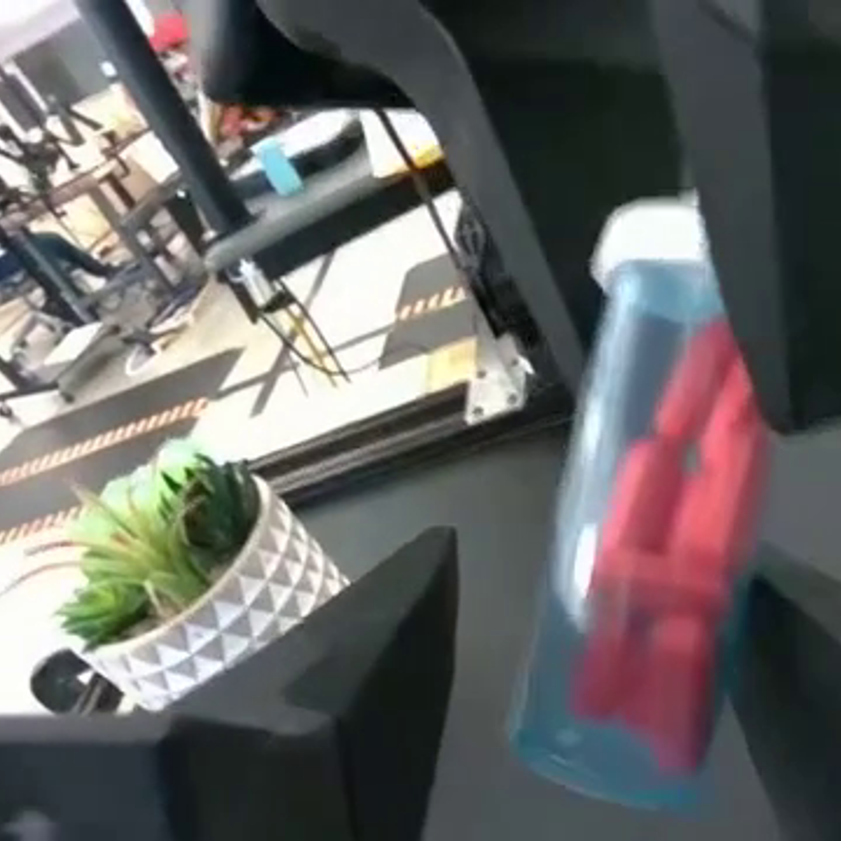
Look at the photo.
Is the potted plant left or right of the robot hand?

Pretty sure it's left.

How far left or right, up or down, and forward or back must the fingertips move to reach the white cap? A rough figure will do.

Estimate: 0 inches to the right, 2 inches up and 0 inches back.

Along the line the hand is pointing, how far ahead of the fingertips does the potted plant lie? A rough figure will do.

Around 10 inches to go.

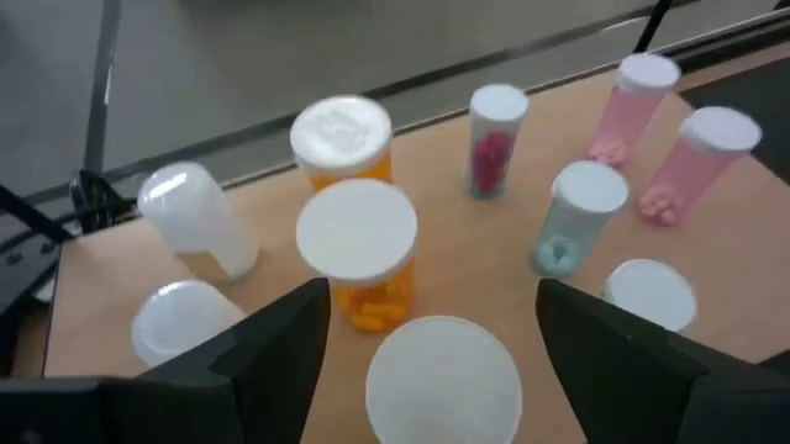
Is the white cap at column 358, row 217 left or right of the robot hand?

Pretty sure it's left.

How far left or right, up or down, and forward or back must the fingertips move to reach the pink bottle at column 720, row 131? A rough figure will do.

Estimate: 5 inches to the right, 1 inch up and 3 inches forward.

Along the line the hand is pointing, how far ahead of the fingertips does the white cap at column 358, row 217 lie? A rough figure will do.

Around 2 inches to go.

